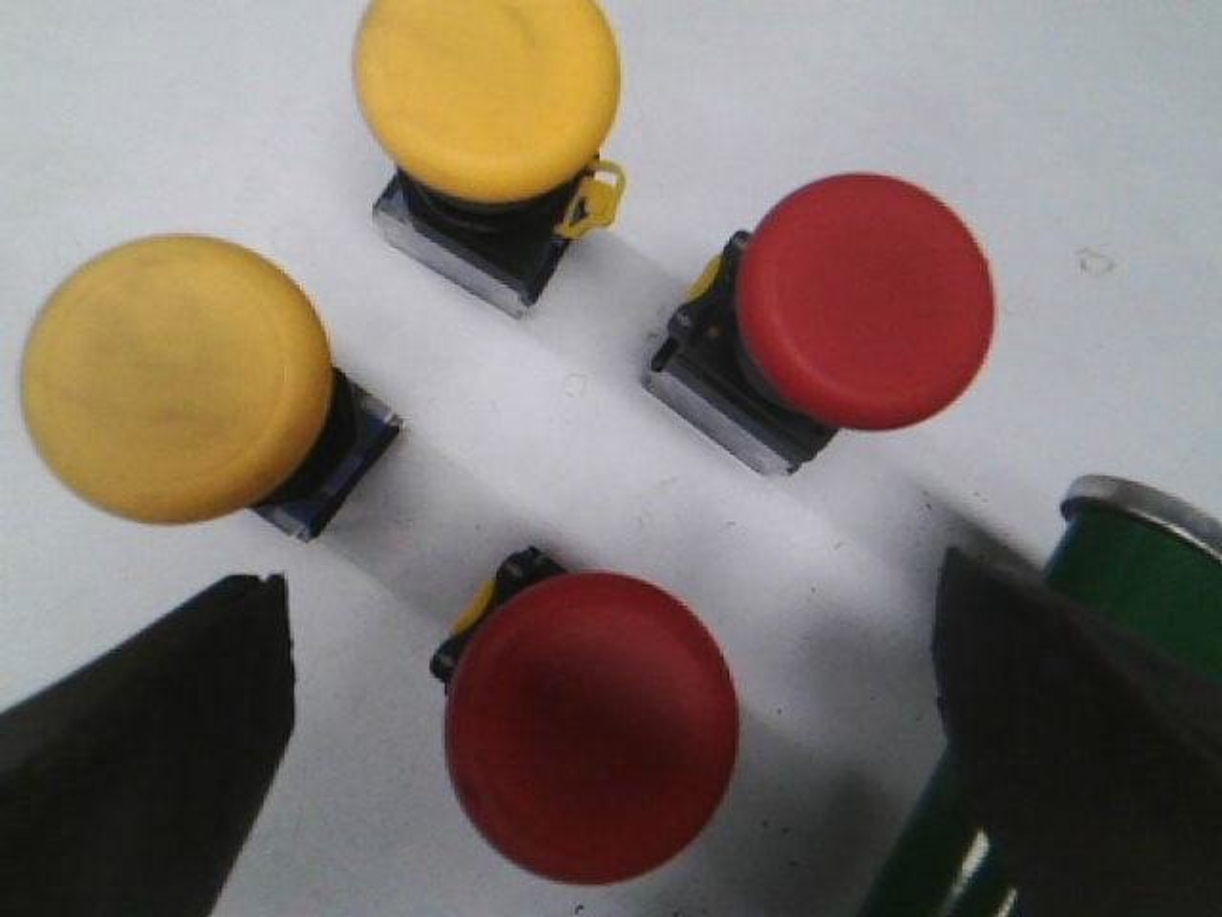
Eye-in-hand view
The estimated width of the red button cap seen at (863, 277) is 3.8 centimeters.
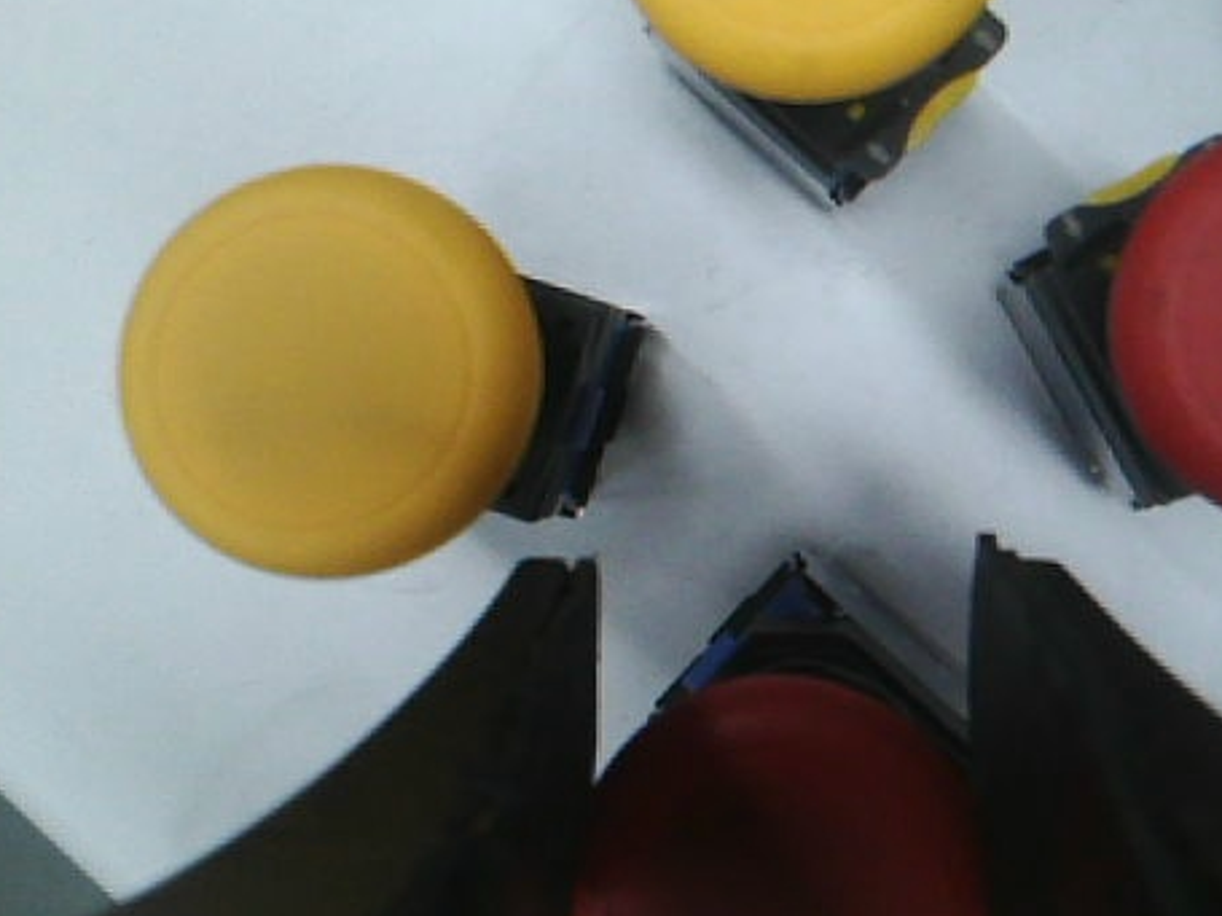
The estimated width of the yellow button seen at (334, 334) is 3.8 centimeters.
